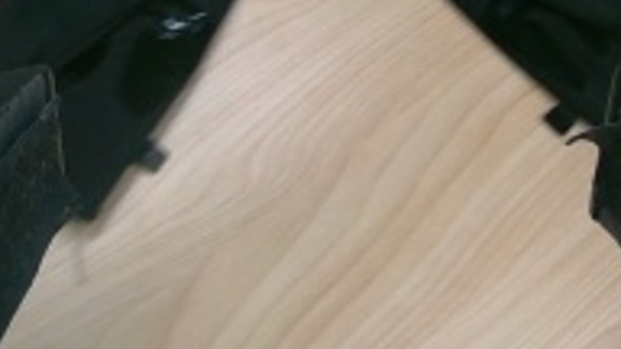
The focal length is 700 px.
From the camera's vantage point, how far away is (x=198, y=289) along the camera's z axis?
28.7 centimetres

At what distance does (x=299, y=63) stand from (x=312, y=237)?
0.299ft

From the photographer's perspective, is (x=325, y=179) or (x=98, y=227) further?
(x=325, y=179)

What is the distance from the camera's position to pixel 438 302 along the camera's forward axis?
30.8cm

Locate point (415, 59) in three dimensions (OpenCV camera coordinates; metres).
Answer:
(0.054, -0.060, 0.363)

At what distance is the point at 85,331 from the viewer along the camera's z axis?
27.0 cm

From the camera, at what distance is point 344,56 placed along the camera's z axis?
35.3 cm

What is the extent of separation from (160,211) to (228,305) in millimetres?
49

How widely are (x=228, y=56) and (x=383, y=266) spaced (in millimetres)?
124

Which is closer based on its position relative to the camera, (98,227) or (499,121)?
(98,227)

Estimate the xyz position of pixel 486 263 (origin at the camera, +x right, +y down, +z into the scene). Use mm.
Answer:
(79, 39, 322)

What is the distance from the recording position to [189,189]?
0.30 m

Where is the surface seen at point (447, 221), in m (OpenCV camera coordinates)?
(0.062, 0.021, 0.326)

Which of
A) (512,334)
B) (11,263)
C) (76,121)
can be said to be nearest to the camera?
(11,263)

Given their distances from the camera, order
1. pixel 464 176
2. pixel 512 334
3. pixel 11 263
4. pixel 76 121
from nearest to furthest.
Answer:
pixel 11 263 → pixel 76 121 → pixel 512 334 → pixel 464 176

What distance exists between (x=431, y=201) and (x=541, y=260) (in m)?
0.06

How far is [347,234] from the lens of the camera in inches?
12.27

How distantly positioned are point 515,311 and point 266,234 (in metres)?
0.11

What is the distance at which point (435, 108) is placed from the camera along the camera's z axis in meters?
0.35

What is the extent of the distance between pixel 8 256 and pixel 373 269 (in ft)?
0.77

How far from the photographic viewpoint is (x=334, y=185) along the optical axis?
0.32 meters

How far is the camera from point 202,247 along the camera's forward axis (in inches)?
11.59

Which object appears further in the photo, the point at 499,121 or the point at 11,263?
the point at 499,121
